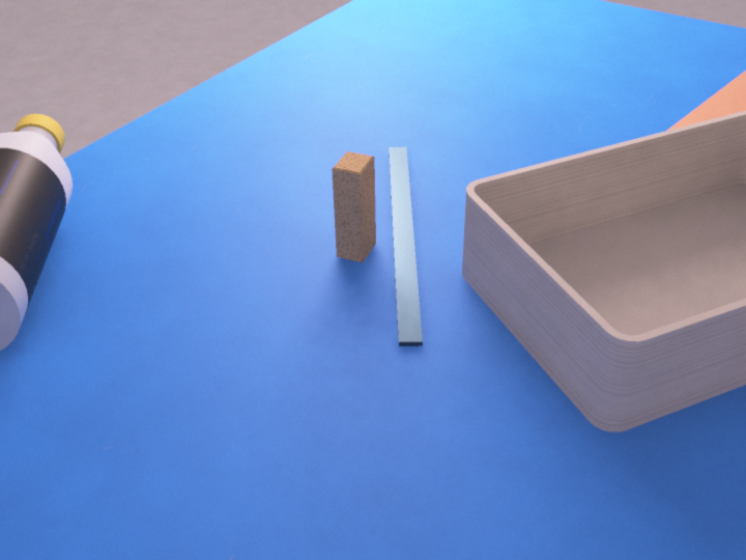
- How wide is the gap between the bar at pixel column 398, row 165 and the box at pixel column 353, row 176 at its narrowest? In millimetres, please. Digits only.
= 10
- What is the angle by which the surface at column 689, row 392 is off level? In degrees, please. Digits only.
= 90
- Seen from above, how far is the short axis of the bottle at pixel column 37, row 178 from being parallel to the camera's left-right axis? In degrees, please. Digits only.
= 3
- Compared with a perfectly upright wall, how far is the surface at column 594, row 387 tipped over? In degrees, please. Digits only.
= 0
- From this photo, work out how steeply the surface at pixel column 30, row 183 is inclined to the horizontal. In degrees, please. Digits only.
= 46
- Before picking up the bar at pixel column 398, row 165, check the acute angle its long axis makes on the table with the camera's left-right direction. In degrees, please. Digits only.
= 89
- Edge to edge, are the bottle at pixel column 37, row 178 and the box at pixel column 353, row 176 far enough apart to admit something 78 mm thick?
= yes
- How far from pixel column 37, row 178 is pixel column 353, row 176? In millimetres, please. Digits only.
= 172
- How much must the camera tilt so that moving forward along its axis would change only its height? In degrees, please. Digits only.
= 52
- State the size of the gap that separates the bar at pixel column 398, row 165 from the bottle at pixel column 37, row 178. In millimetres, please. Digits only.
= 183
